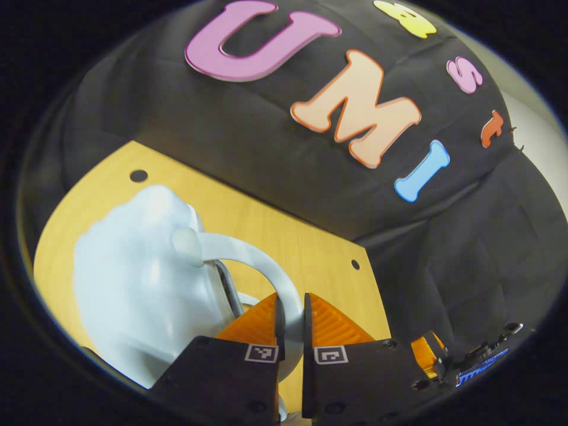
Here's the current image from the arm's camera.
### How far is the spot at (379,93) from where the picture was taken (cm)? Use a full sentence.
The estimated depth of the spot at (379,93) from the camera is 33.2 centimetres.

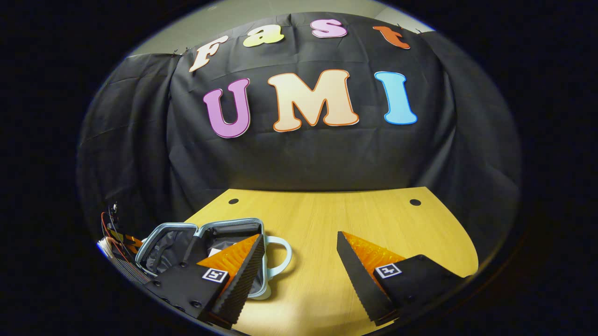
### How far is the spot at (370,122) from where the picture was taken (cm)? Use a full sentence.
The estimated depth of the spot at (370,122) from the camera is 54.2 centimetres.

